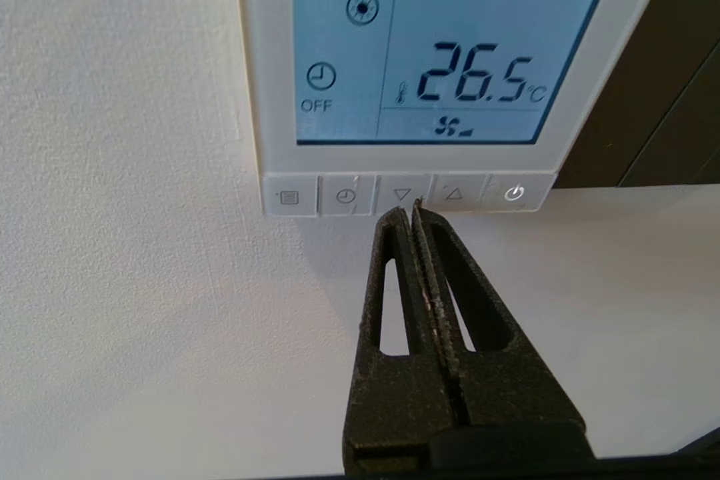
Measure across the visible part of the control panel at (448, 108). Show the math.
Physical span ≈ 8.0 cm
Edges: (251, 108), (592, 108)
Span in pixels = 592 − 251 = 341 px
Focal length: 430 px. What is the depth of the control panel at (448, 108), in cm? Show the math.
Distance from the camera = focal length × physical span ÷ span in pixels = 430 × 8.0 ÷ 341 = 10.1 cm
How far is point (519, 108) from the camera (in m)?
0.10
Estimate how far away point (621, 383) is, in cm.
28.3
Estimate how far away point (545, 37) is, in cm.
8.9
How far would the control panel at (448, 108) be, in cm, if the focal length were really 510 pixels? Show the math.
Distance from the camera = focal length × physical span ÷ span in pixels = 510 × 8.0 ÷ 341 = 12.0 cm
